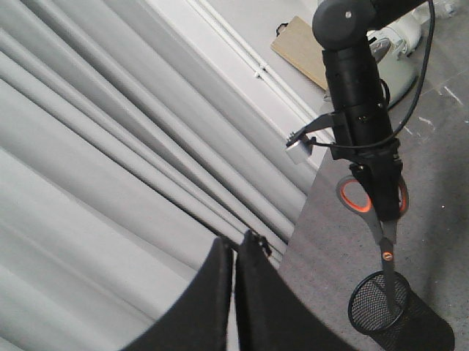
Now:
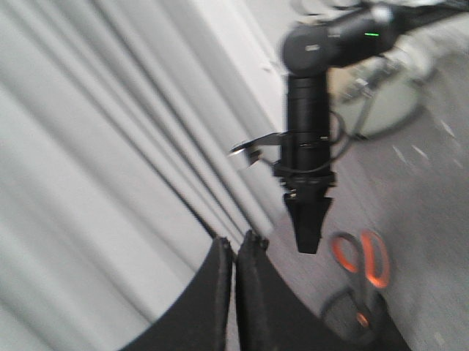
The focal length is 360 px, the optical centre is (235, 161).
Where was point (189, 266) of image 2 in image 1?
hidden
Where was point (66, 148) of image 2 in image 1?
[80, 201]
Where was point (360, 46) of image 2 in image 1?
moved
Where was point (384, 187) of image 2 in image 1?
hidden
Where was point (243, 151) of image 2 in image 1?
moved
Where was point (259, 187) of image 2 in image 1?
[274, 192]
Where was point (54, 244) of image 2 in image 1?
[90, 294]
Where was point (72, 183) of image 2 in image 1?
[94, 231]
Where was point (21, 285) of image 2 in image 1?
[68, 340]
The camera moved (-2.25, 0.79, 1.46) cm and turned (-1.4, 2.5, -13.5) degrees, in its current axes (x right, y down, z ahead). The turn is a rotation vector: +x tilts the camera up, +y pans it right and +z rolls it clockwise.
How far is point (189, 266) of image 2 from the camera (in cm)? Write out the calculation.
Same point in image 1: hidden, so can't triangulate
Estimated depth ≈ 81.8 cm
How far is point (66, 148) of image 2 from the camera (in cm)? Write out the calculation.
Same point in image 1: (80, 201)
Lens distortion: small
Corrected for the turn = (80, 201) rotated by (1.4, -2.5, 13.5) degrees = (57, 153)
Parallax in x = 57 - 66 = -9 px, too small to triangulate
Estimated depth ≈ 66.6 cm
